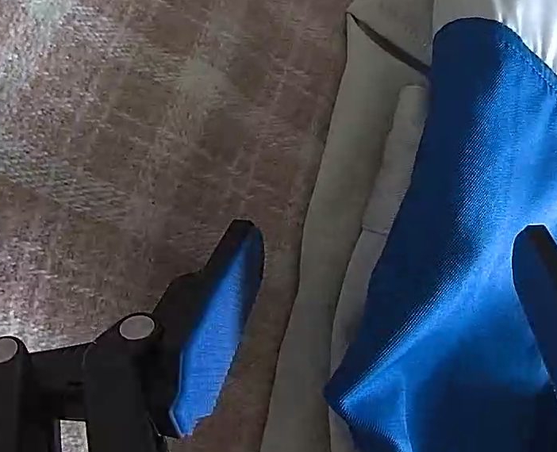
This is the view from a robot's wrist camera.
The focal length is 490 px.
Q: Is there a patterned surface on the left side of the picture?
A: Yes, a brownish plaid one.
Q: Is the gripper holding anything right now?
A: It doesn't appear to be gripping anything; its jaws are open.
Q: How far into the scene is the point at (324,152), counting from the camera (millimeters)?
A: 163
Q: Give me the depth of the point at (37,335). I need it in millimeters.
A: 109
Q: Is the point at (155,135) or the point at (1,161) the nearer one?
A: point at (1,161)
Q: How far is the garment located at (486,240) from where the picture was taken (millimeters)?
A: 123
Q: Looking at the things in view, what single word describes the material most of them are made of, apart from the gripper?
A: Fabric
